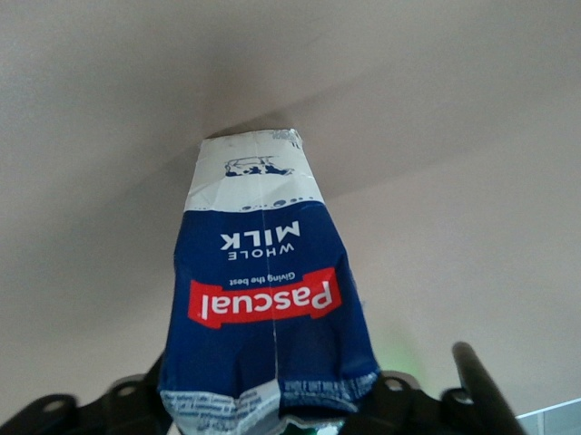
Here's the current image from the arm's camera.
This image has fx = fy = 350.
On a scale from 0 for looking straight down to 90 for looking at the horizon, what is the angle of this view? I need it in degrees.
36
